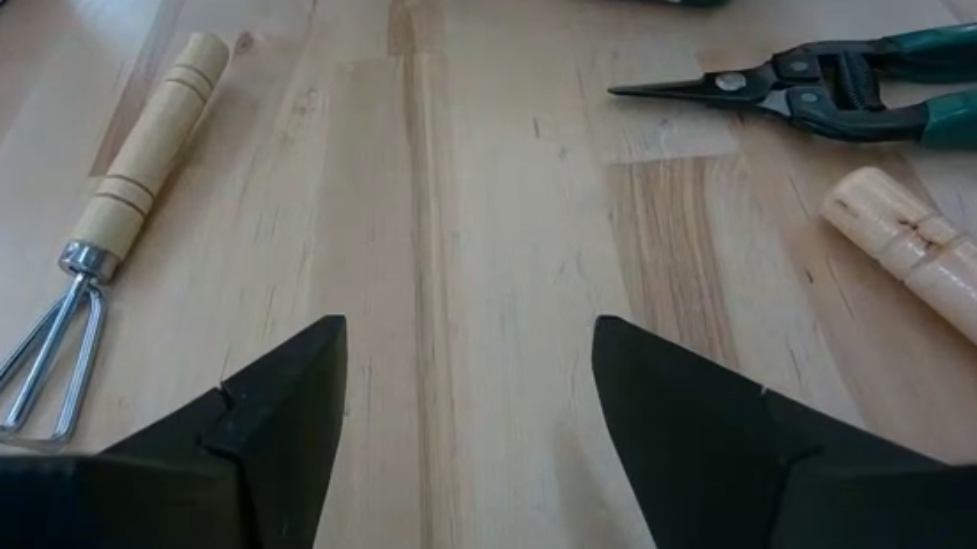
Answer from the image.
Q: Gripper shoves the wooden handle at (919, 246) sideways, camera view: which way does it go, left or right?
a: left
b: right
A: b
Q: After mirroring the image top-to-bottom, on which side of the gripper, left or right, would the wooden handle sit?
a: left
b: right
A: b
